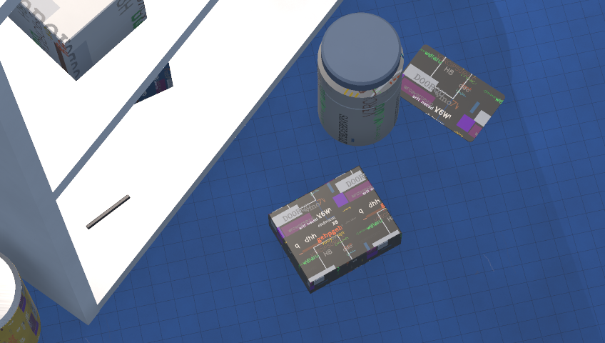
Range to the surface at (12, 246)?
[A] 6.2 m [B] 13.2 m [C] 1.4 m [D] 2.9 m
C
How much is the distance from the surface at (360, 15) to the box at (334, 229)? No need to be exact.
0.2 m
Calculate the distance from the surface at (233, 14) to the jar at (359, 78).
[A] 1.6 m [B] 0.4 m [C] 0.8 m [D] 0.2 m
D
